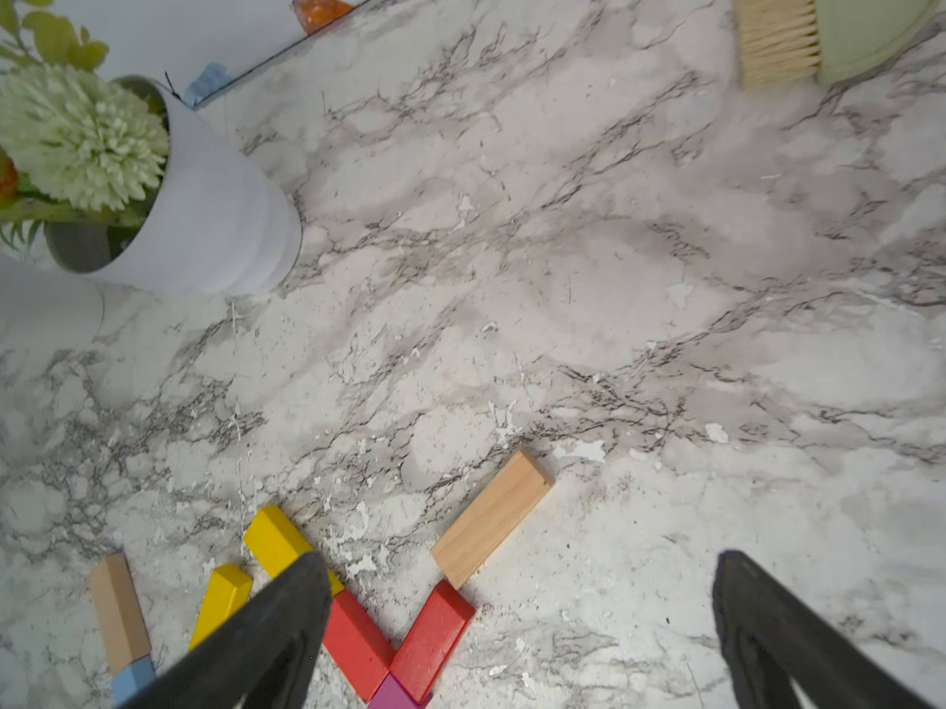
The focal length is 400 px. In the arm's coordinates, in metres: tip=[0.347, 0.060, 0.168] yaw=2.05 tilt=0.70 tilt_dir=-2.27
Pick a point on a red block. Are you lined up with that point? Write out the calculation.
Red block: pixel (430, 643)
Going straight down, the gripper lands at: (593, 485)
Offset right in the picture ≈ -0.106 m
Offset up in the picture ≈ -0.095 m
Picture right, in the arm's axes = (cos(yaw), sin(yaw)) = (cos(2.05), sin(2.05)) = (-0.461, 0.887)
Picture up, in the arm's axes = (-sin(yaw), cos(yaw)) = (-0.887, -0.461)
Move = offset right × picture right + offset up × picture up = -0.106 × (-0.461, 0.887) + (-0.095) × (-0.887, -0.461) = (0.133, -0.050) m
Goal = tip + move = (0.347, 0.060) + (0.133, -0.050) = (0.480, 0.010) m
Length of the move = √(0.133² + (-0.050)²) = 0.142 m
Lined up (within 0.02 m)? 0.142 ≥ 0.02, so no
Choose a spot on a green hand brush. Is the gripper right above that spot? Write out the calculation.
Green hand brush: pixel (828, 40)
Going straight down, the gripper lands at: (593, 485)
Offset right in the picture ≈ 0.143 m
Offset up in the picture ≈ 0.239 m
Picture right, in the arm's axes = (cos(yaw), sin(yaw)) = (cos(2.05), sin(2.05)) = (-0.461, 0.887)
Picture up, in the arm's axes = (-sin(yaw), cos(yaw)) = (-0.887, -0.461)
Move = offset right × picture right + offset up × picture up = 0.143 × (-0.461, 0.887) + 0.239 × (-0.887, -0.461) = (-0.278, 0.017) m
Goal = tip + move = (0.347, 0.060) + (-0.278, 0.017) = (0.069, 0.077) m
Length of the move = √((-0.278)² + 0.017²) = 0.279 m
Lined up (within 0.02 m)? 0.279 ≥ 0.02, so no
